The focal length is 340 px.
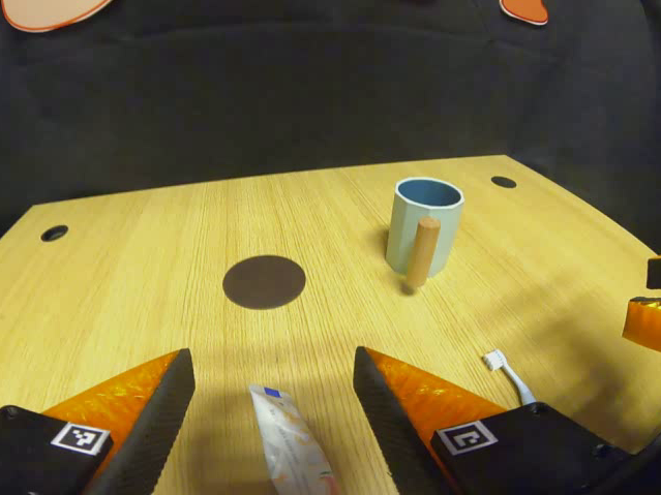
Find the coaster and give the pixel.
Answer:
(264,282)

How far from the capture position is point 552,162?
1.913 feet

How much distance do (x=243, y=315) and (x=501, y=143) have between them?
0.630 m

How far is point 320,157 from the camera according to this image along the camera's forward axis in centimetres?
52.9

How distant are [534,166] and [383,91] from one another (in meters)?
0.403

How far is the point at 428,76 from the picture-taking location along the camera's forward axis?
472mm

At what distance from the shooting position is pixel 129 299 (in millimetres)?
282

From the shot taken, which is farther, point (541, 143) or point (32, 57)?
point (541, 143)

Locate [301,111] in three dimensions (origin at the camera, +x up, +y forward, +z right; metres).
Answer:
(0.236, 0.465, -0.039)

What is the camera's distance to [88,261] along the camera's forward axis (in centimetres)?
32.0

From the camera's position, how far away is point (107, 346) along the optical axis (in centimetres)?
23.1

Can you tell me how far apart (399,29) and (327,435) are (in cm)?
57.6

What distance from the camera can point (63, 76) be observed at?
308 millimetres

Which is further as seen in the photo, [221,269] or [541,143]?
[541,143]

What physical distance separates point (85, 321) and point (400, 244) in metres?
0.319

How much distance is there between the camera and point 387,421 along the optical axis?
10.6 cm

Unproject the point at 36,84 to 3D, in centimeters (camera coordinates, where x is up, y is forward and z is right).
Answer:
(28.0, 29.6, -44.6)

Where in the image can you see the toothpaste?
[298,476]
